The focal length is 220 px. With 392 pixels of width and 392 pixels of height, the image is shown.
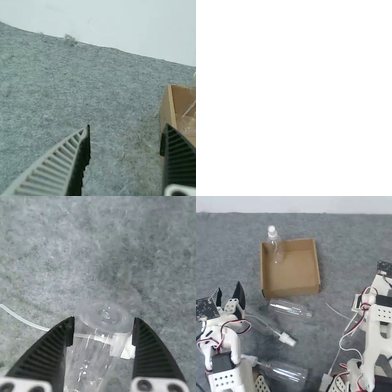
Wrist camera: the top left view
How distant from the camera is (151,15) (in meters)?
0.514

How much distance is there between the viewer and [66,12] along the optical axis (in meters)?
0.576

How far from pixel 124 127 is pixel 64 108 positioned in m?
0.118

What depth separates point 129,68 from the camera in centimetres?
51.4

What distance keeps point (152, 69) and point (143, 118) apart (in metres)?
0.161

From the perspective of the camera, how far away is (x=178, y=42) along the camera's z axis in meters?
0.540

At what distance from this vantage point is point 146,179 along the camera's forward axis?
0.320 m

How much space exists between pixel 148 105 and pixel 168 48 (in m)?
0.207

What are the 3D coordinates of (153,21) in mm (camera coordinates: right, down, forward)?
(135, -187, 523)

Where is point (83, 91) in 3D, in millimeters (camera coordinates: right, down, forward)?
(-29, -12, 449)

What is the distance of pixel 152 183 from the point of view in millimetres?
315

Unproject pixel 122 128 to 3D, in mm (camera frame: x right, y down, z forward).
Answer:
(44, 55, 387)

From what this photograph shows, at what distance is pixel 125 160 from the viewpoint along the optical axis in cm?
34.0

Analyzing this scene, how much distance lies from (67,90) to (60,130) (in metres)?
0.101

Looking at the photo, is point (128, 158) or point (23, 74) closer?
point (128, 158)

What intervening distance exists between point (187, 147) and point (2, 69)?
45.9 centimetres

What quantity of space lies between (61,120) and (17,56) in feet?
0.731

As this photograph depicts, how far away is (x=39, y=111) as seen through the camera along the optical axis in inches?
15.96

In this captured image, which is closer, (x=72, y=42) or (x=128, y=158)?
(x=128, y=158)

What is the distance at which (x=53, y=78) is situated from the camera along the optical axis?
1.551 feet

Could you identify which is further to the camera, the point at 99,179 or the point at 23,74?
the point at 23,74
